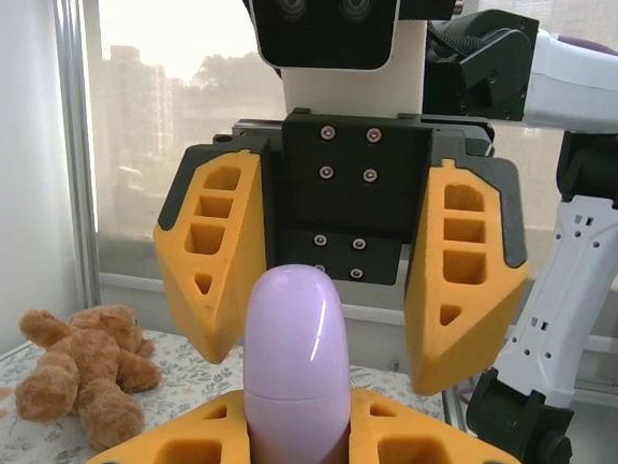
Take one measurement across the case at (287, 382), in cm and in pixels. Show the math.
Real size: about 1.9 cm
Edges: (244, 382), (350, 382)
Apparent size = 350 - 244 = 106 px
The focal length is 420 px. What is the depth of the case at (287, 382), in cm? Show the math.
Depth = focal length * real size / apparent size = 420 * 1.9 / 106 = 7.5 cm
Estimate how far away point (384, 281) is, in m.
0.177
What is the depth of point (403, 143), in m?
0.145
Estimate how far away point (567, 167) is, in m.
0.406
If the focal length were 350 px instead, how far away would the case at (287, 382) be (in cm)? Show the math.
Depth = focal length * real size / apparent size = 350 * 1.9 / 106 = 6.3 cm
